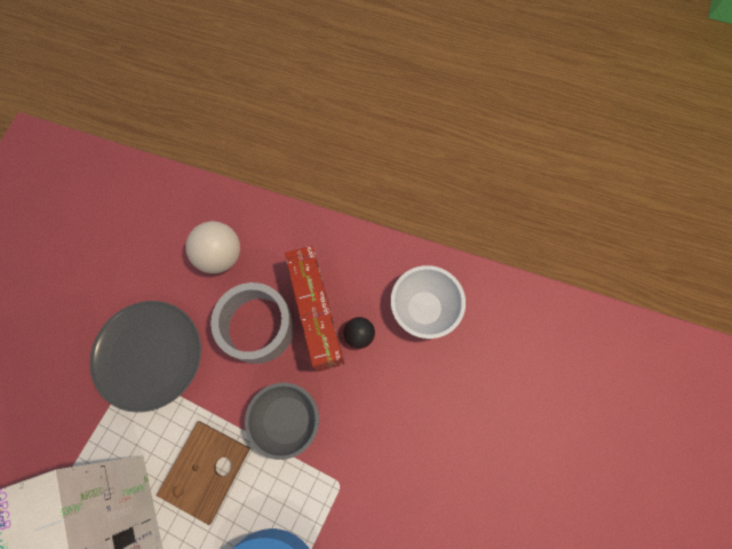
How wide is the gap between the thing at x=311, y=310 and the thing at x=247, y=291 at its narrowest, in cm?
1.4 centimeters.

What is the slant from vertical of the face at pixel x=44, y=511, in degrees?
90 deg.

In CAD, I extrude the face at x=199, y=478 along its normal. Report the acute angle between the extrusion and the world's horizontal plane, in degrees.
90 deg.

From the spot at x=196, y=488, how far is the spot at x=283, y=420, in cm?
12.4 centimeters.

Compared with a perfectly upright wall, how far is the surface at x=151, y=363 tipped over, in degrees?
90 deg.

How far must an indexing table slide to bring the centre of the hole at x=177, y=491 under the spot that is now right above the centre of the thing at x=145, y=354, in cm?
16.8 centimeters.

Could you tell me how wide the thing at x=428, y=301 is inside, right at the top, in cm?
8.2 centimeters.

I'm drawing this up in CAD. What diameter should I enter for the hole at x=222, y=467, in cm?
2.1 centimeters.

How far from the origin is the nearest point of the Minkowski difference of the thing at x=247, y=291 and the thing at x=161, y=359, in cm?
2.6 centimeters.

